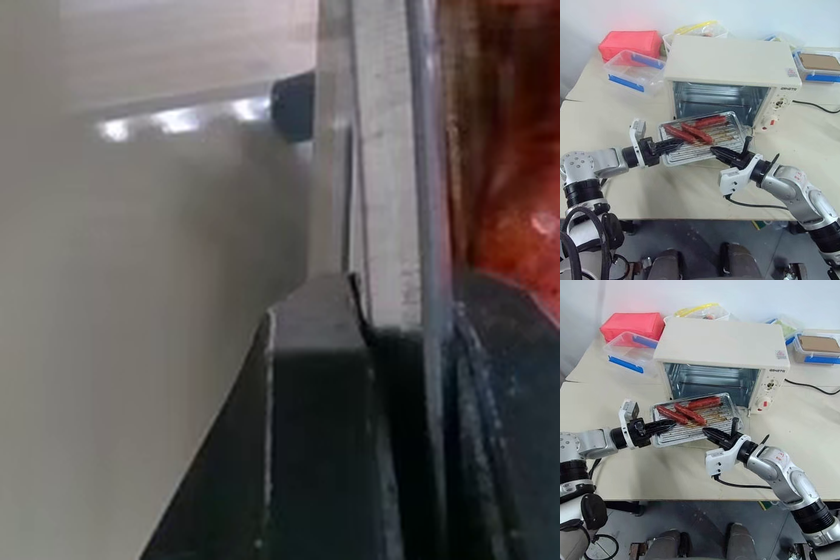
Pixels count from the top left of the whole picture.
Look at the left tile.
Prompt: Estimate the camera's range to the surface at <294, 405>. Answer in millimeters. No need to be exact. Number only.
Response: 70

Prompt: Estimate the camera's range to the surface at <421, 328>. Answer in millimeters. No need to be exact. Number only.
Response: 74

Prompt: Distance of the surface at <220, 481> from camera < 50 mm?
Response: no

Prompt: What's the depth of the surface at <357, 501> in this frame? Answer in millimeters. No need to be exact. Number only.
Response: 64

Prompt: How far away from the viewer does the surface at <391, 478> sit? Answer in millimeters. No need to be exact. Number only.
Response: 66

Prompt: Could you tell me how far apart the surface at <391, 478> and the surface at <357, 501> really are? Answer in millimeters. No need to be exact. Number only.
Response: 3

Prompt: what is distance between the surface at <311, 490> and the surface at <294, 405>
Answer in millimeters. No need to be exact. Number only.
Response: 7

